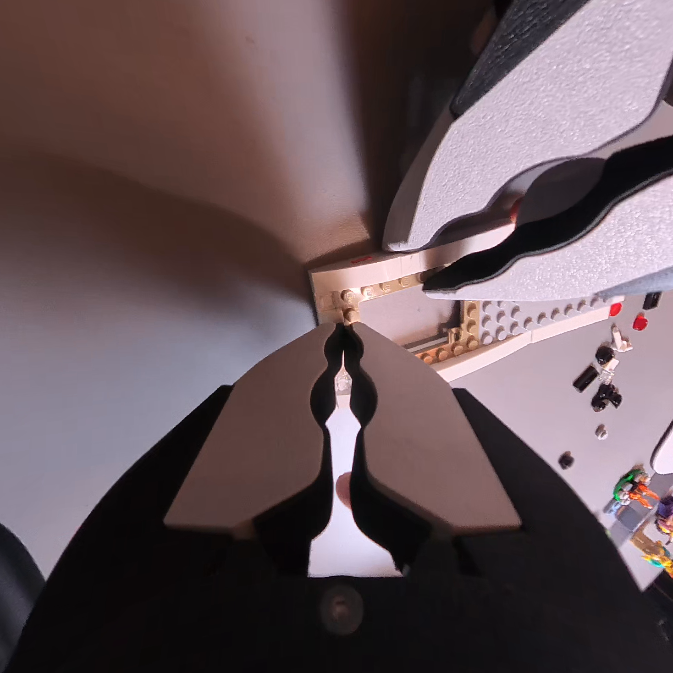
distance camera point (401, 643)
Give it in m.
0.045m
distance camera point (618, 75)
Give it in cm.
7.5cm
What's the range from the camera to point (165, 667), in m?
0.043m
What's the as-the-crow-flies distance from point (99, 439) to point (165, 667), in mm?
119mm
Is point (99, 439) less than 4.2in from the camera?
No
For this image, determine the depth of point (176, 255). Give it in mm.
123mm
